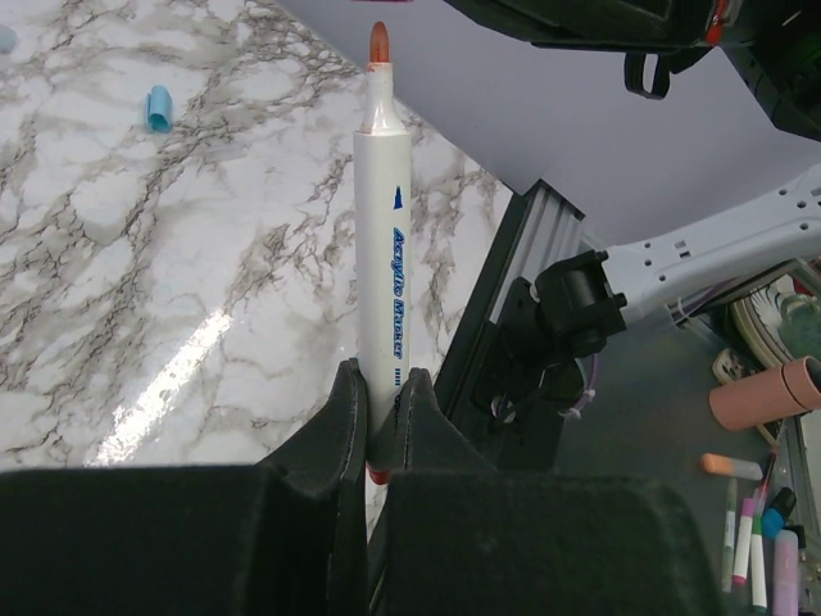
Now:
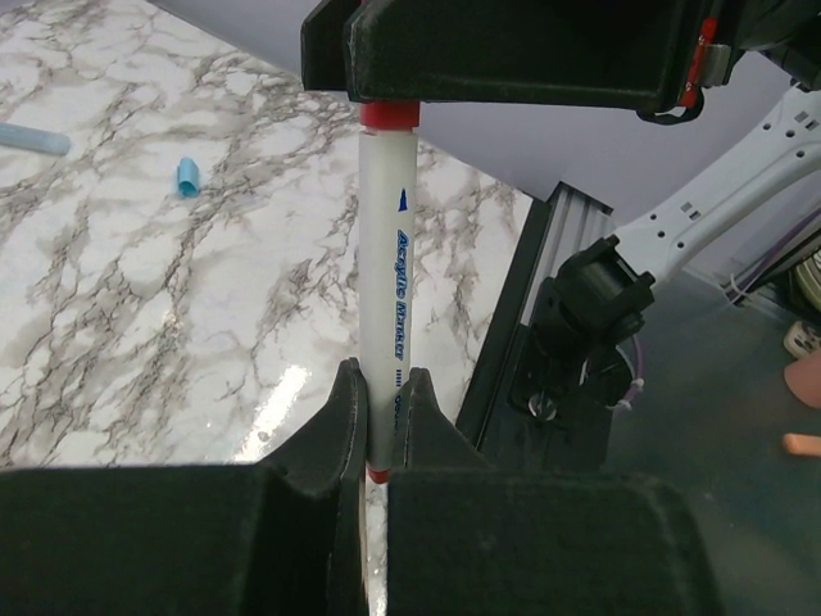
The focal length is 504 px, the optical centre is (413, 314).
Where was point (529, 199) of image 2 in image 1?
[509, 192]
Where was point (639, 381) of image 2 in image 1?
[591, 392]
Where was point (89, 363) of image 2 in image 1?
[29, 313]
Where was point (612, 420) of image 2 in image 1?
[563, 427]
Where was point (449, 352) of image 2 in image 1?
[420, 343]
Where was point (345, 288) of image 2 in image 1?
[322, 261]
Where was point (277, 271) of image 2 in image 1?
[252, 233]
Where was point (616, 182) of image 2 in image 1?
[594, 191]
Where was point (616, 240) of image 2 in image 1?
[605, 256]
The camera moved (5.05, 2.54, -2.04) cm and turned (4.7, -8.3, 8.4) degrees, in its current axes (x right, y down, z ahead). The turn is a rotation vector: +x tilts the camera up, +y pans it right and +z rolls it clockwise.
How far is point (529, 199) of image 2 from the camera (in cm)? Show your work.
In image 1: (509, 192)
Lens distortion: small
Without the rotation = (509, 192) rotated by (-4.7, 8.3, -8.4) degrees = (568, 213)
Disparity in x = 568 - 529 = 39 px
Pixels from centre = 568 - 413 = 155 px
Depth = (focal length * move right - pixels from centre * move ahead) / disparity = (504 * 5.05 - 155 * (-2.04)) / 39 = (2545.2 - (-316.2)) / 39 = 2861.4 / 39 = 73.4 cm
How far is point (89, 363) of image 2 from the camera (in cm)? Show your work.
In image 1: (29, 313)
Lens distortion: small
Without the rotation = (29, 313) rotated by (-4.7, 8.3, -8.4) degrees = (138, 399)
Disparity in x = 138 - 89 = 49 px
Pixels from centre = 138 - 413 = -275 px
Depth = (focal length * move right - pixels from centre * move ahead) / disparity = (504 * 5.05 - (-275) * (-2.04)) / 49 = (2545.2 - 561) / 49 = 1984.2 / 49 = 40.5 cm
